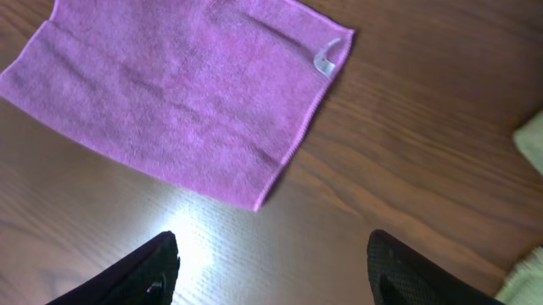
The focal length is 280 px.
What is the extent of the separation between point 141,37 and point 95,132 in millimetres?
109

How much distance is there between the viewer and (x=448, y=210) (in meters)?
0.234

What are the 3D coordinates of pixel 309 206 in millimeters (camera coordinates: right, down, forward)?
(37, 51, 254)

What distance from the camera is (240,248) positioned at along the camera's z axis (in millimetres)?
264

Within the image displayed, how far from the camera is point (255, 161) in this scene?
25.4cm

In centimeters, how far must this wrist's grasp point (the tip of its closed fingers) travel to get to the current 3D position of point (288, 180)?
16.4

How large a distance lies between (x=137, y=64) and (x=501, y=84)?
0.337m

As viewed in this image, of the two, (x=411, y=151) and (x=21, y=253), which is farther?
(x=21, y=253)

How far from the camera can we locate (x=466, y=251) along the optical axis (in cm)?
23.1

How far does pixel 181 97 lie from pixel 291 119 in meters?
0.113

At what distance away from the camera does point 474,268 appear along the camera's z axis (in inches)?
9.03

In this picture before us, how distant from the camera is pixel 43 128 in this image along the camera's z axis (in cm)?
30.4

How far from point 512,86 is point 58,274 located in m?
0.479

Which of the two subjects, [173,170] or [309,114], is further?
[173,170]

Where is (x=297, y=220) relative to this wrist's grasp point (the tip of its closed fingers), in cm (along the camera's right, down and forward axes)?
(2.7, 3.0, 16.1)

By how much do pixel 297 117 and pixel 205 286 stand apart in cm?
18.8

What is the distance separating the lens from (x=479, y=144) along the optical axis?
23.0 centimetres

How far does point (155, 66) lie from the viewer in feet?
0.922

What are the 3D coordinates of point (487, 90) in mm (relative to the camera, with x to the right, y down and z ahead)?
(184, -51, 229)

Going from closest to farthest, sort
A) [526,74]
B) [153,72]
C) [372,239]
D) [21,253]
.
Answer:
[372,239] < [526,74] < [153,72] < [21,253]

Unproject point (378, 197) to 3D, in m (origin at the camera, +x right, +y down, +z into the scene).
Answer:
(0.097, 0.041, 0.243)

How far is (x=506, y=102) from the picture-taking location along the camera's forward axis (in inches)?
8.92

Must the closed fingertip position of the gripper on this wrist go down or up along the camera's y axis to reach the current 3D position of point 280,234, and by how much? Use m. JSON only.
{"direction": "down", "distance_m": 0.043}

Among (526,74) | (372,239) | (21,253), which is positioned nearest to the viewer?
(372,239)

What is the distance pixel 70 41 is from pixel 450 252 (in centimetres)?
43.0

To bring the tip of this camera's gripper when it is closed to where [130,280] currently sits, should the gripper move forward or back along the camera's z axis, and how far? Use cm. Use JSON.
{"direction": "back", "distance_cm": 3.0}
